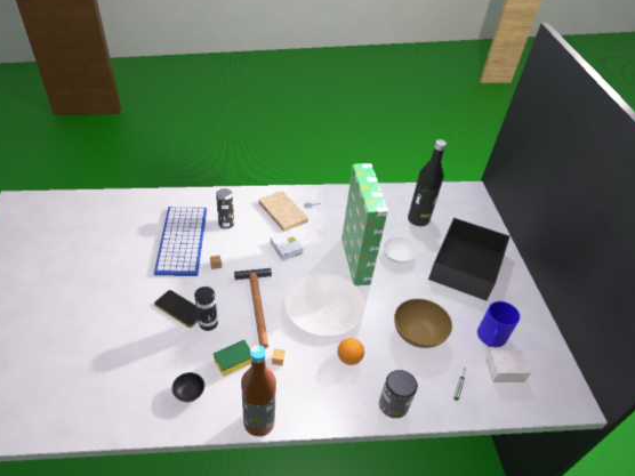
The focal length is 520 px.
What's the distance from my viewpoint to the mug at (495, 330) (m)? Answer in JSON.
Answer:
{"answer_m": 1.37}
Measure the straight-line distance from the mug at (495, 330) to the bowl at (400, 249). Answer in m. Answer in JSON.
Answer:
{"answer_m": 0.42}
the depth at the bowl at (400, 249) (m)? Answer in JSON.
Answer:
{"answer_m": 1.67}
